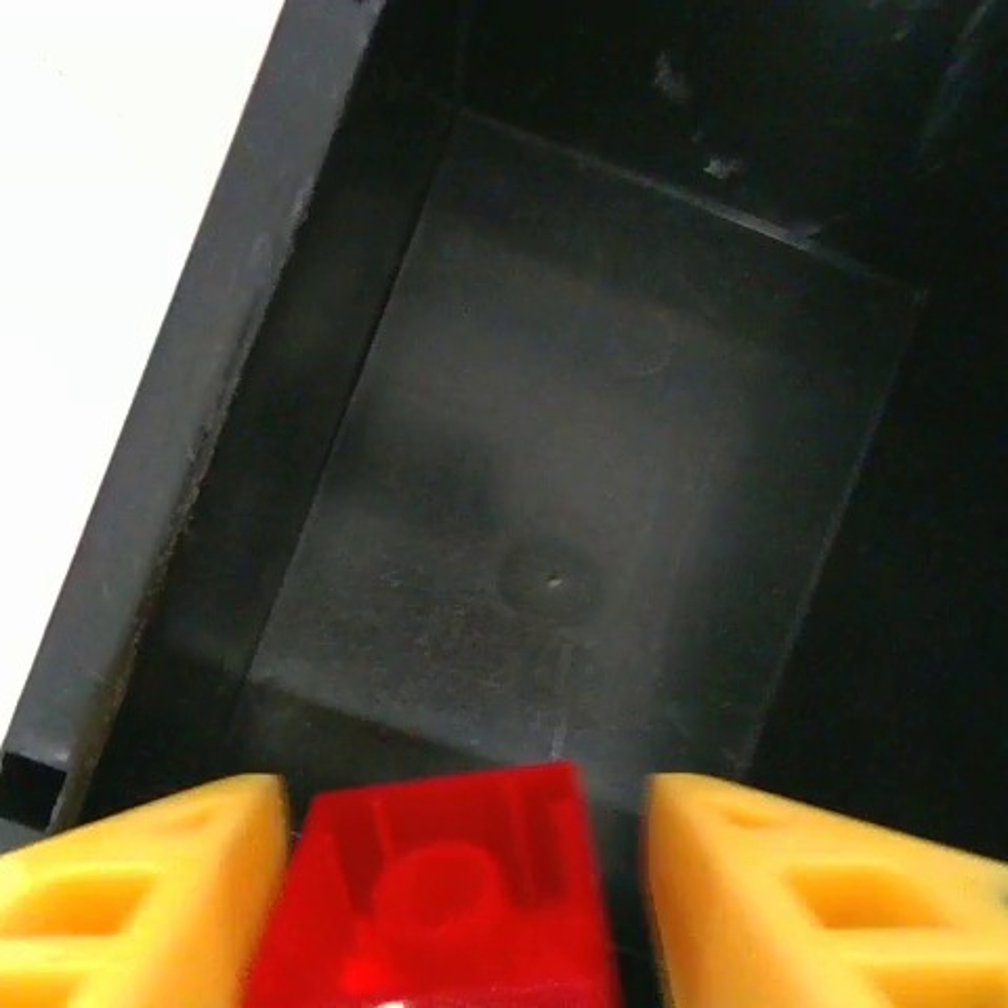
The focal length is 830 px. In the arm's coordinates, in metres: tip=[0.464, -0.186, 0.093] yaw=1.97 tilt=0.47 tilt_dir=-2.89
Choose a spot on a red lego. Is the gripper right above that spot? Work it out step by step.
Red lego: pixel (444, 891)
Where the gripper would land: (465, 818)
Gap right in the image ~ -0.002 m
Gap up in the image ~ -0.003 m
Image right, in the arm's axes = (cos(yaw), sin(yaw)) = (cos(1.97), sin(1.97)) = (-0.389, 0.921)
Image up, in the arm's axes = (-sin(yaw), cos(yaw)) = (-0.921, -0.389)
Move = gap right * image right + gap up * image up = -0.002 * (-0.389, 0.921) + (-0.003) * (-0.921, -0.389) = (0.004, -0.001) m
Target = tip + move = (0.464, -0.186) + (0.004, -0.001) = (0.468, -0.187) m
Distance to move = sqrt(0.004**2 + (-0.001)**2) = 0.004 m
Lined up (within 0.02 m)? 0.004 < 0.02, so yes
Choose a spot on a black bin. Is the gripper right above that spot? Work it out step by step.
Black bin: pixel (641, 397)
Where the gripper would land: (465, 818)
Gap right in the image ~ 0.040 m
Gap up in the image ~ 0.056 m
Image right, in the arm's axes = (cos(yaw), sin(yaw)) = (cos(1.97), sin(1.97)) = (-0.389, 0.921)
Image up, in the arm's axes = (-sin(yaw), cos(yaw)) = (-0.921, -0.389)
Move = gap right * image right + gap up * image up = 0.040 * (-0.389, 0.921) + 0.056 * (-0.921, -0.389) = (-0.067, 0.015) m
Target = tip + move = (0.464, -0.186) + (-0.067, 0.015) = (0.397, -0.171) m
Distance to move = sqrt((-0.067)**2 + 0.015**2) = 0.069 m
Lined up (within 0.02 m)? 0.069 >= 0.02, so no
